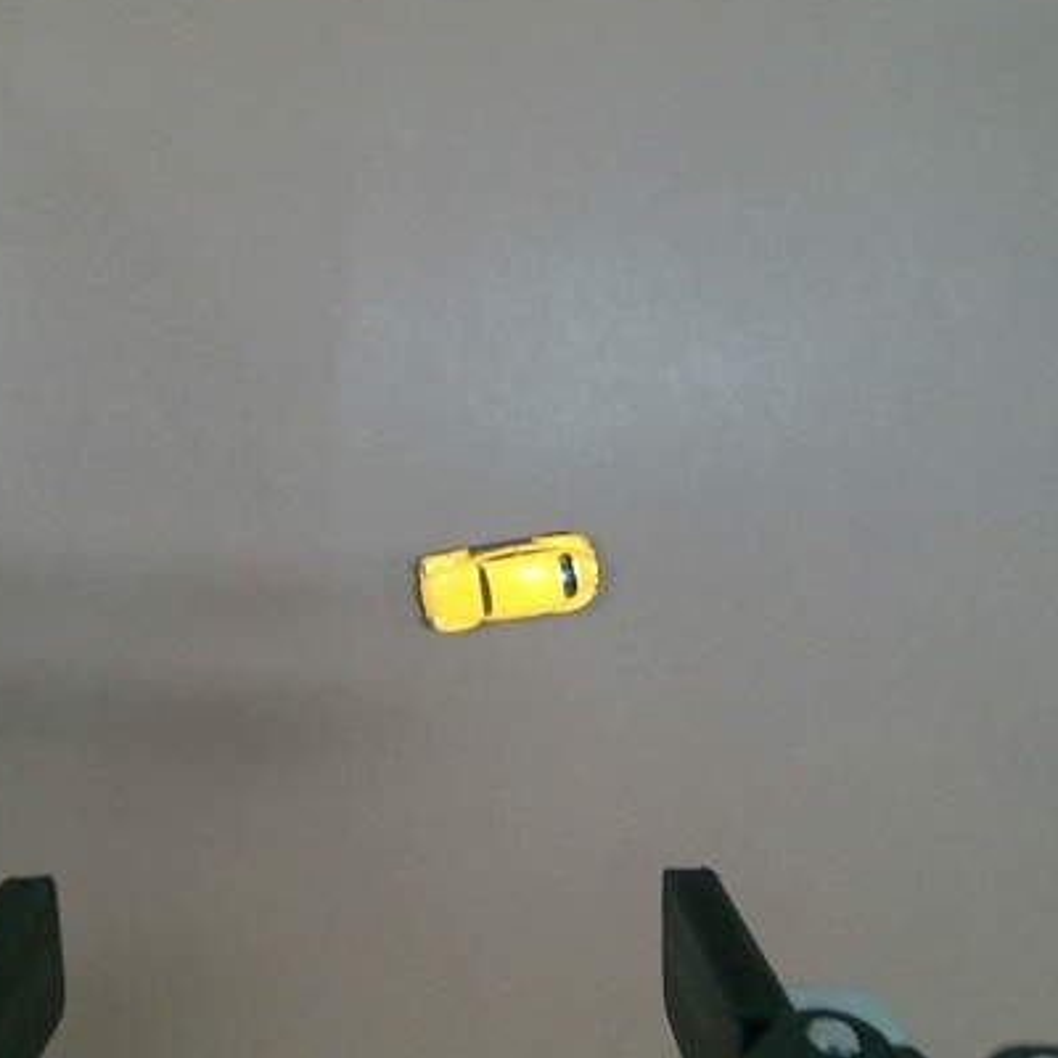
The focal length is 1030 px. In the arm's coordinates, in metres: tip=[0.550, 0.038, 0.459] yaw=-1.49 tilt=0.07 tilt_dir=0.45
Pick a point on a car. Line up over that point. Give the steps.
Car: at (509, 583)
Spot straight below the gripper: (427, 579)
Gap right in the picture ≈ 0.048 m
Gap up in the picture ≈ -0.001 m
Picture right, in the arm's axes = (cos(yaw), sin(yaw)) = (cos(-1.49), sin(-1.49)) = (0.081, -0.997)
Picture up, in the arm's axes = (-sin(yaw), cos(yaw)) = (0.997, 0.081)
Move = gap right × picture right + gap up × picture up = 0.048 × (0.081, -0.997) + (-0.001) × (0.997, 0.081) = (0.003, -0.048) m
New position = tip + move = (0.550, 0.038) + (0.003, -0.048) = (0.553, -0.010) m
Distance to move = √(0.003² + (-0.048)²) = 0.048 m
Already lined up (within 0.02 m)? 0.048 ≥ 0.02, so no
